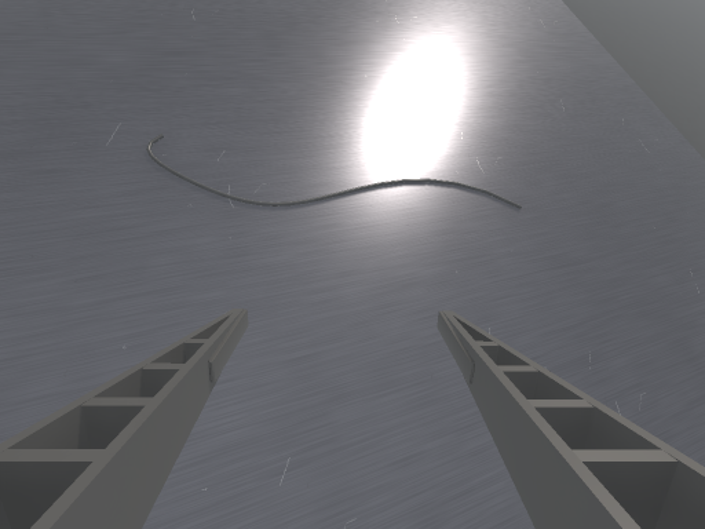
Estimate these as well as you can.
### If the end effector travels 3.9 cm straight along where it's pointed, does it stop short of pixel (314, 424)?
Yes

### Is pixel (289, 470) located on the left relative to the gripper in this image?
Yes

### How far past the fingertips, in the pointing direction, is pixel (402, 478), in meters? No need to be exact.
0.04 m in the pointing direction.

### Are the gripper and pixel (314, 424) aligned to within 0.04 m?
No

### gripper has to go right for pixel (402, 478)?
Yes

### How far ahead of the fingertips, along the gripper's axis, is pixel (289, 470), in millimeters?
About 37 mm.

